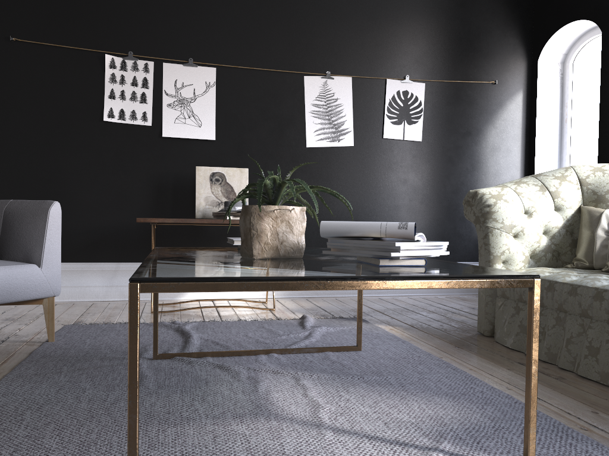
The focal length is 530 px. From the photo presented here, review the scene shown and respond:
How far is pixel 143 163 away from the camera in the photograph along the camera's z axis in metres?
4.57

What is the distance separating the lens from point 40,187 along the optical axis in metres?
4.39

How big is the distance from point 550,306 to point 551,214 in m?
0.85

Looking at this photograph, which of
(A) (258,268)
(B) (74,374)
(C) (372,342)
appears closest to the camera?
(A) (258,268)

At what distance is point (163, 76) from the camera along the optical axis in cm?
459

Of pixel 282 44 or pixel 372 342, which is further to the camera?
pixel 282 44

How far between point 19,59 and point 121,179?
1.24m

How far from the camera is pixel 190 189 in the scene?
15.3ft

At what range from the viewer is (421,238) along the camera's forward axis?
5.97 feet

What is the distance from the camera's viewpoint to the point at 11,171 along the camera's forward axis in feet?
14.2

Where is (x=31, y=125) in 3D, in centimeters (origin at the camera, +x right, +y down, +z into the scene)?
(-226, -93, 435)

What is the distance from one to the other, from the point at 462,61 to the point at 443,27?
0.38 m

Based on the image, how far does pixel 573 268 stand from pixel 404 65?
277cm

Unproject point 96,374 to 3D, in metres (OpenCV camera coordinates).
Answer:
(-0.93, 0.61, 2.34)

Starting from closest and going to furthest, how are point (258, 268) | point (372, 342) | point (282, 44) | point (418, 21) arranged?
point (258, 268) → point (372, 342) → point (282, 44) → point (418, 21)

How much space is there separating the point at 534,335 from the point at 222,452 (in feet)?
3.18

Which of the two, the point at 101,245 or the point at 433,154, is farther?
the point at 433,154

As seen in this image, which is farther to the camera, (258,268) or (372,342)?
(372,342)

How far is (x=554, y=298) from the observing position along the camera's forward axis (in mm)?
2724

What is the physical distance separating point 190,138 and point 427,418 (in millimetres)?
3490

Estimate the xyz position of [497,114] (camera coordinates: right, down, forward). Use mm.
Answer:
(1966, -1268, 5372)

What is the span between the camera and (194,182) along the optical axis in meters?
4.68

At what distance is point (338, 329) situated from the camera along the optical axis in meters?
3.41
